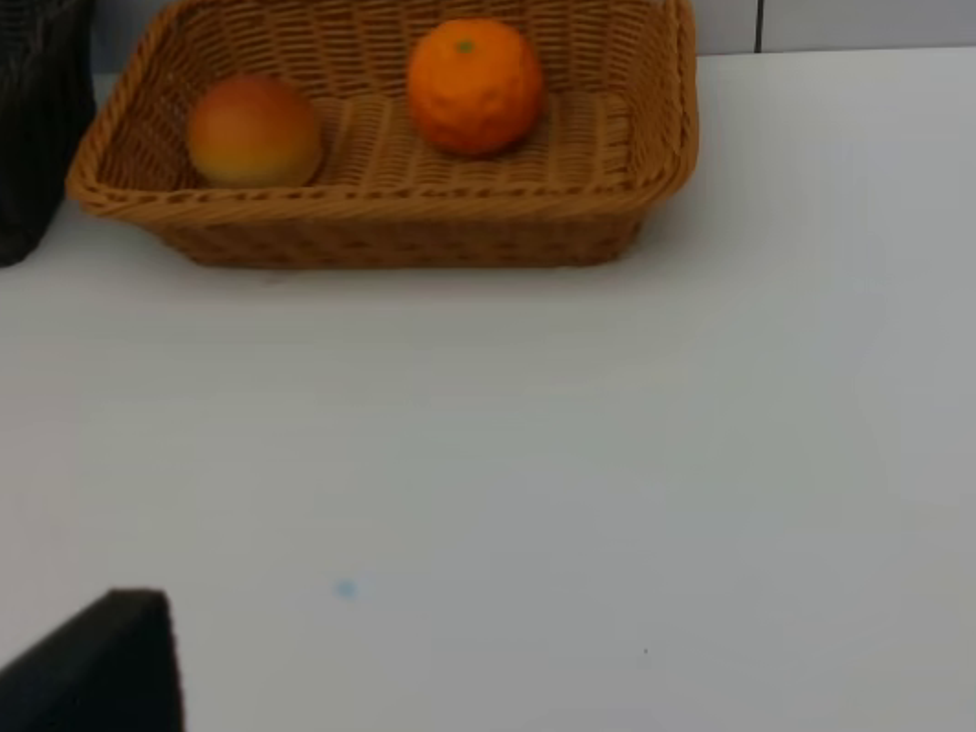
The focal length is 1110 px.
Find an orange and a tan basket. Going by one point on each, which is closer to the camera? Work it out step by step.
Orange: pixel (477, 81), depth ≈ 56.0 cm
Tan basket: pixel (567, 199), depth ≈ 48.9 cm
Compare the depths: 48.9 < 56.0
Answer: tan basket
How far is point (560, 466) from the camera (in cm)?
47.1
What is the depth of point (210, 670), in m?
0.420
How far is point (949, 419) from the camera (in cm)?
47.3
